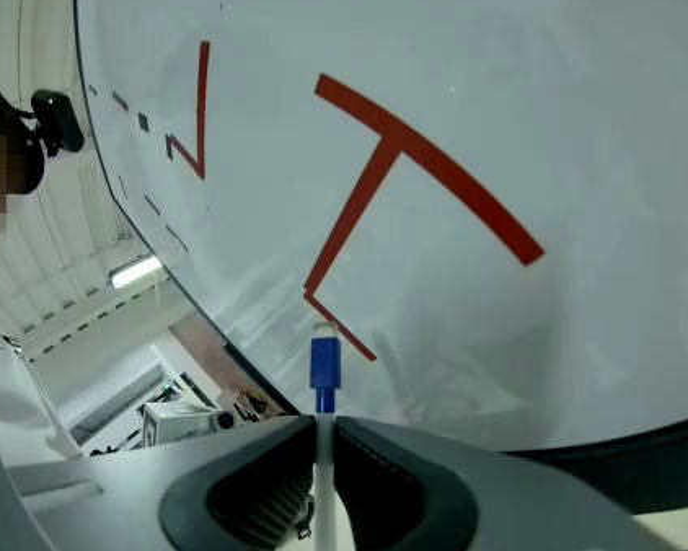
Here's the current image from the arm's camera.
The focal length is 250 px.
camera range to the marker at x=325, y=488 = 0.095 metres.
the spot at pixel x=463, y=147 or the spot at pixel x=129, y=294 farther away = The spot at pixel x=129, y=294.
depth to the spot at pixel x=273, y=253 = 0.197 metres.
